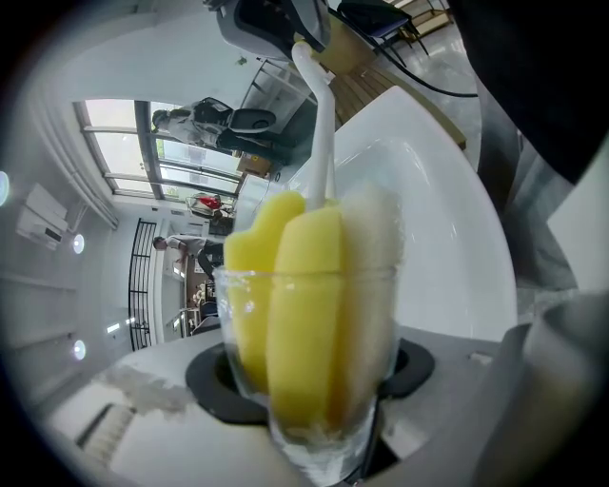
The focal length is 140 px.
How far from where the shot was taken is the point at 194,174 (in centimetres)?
278.3

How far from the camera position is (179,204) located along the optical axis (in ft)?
11.679

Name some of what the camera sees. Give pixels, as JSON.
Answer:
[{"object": "clear glass cup", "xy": [310, 367]}]

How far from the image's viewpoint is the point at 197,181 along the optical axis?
302.1cm

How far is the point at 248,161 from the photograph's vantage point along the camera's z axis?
1869mm
